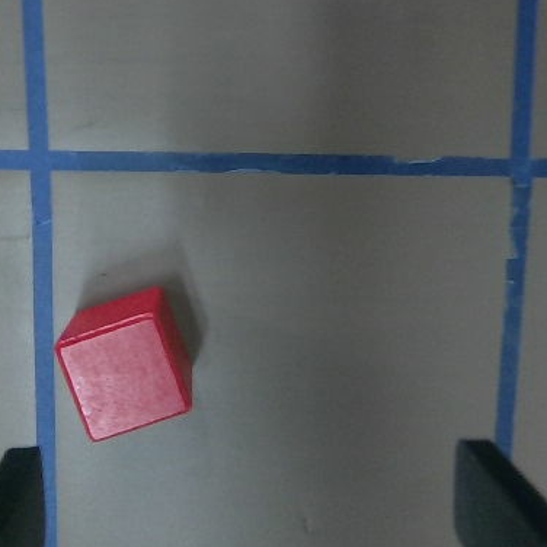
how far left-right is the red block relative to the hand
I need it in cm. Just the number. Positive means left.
4.3
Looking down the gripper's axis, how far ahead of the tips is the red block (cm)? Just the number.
13.7
